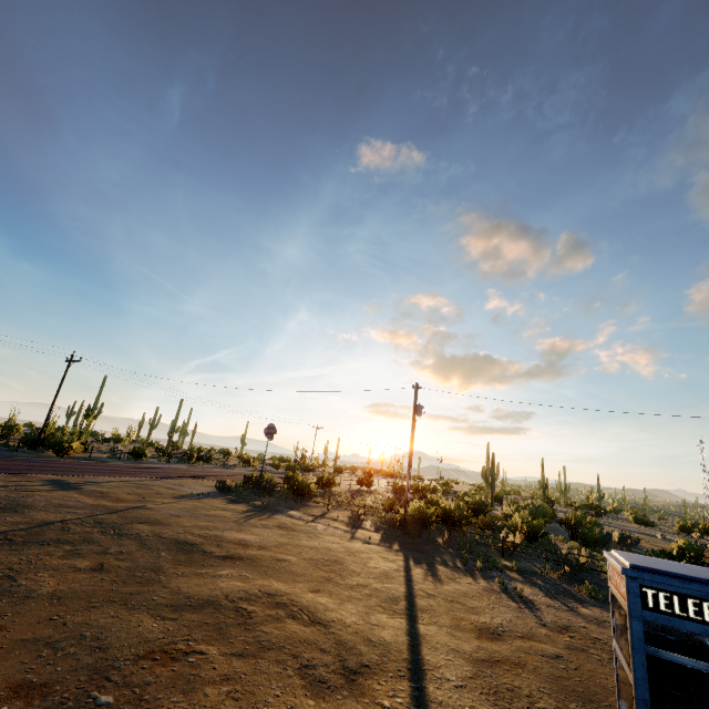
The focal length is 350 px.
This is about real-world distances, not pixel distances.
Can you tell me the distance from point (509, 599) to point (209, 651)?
863cm

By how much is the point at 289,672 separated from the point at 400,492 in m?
37.2

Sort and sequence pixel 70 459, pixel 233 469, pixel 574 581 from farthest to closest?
pixel 233 469 > pixel 70 459 > pixel 574 581

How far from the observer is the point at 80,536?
9.97m

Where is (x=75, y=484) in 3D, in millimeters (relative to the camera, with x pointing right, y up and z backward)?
(-13324, -6225, -16953)

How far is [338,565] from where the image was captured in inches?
433

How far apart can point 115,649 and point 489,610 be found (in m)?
8.41

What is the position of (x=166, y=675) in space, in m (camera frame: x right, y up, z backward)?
(-2.60, -4.44, -4.90)

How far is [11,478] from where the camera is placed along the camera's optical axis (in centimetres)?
1608

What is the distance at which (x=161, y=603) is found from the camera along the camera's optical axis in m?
6.89

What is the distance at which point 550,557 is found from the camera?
16.3 m

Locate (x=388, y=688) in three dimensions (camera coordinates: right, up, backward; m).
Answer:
(0.51, -5.01, -5.32)

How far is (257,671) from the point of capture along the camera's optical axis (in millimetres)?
5250

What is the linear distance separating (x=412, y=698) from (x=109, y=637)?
4.72 meters

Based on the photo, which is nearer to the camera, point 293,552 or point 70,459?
point 293,552

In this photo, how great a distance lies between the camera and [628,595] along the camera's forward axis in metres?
2.53

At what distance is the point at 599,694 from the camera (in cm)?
618

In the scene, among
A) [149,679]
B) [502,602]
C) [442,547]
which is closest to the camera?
[149,679]

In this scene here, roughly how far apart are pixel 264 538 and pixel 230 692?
8250 millimetres

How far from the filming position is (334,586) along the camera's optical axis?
9219mm

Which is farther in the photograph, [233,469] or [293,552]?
[233,469]

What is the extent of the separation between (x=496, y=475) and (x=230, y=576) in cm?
4611
